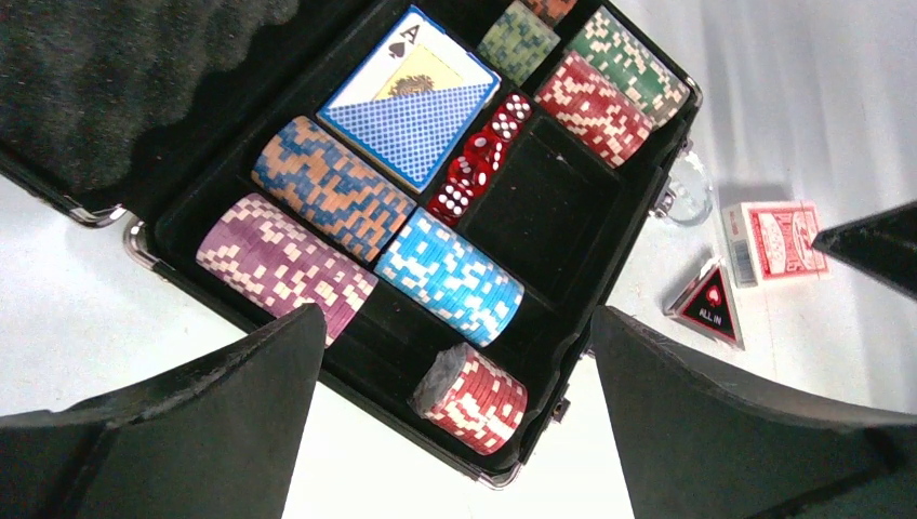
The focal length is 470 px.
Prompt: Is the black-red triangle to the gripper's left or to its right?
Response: Right

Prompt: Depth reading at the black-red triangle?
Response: ~33.2cm

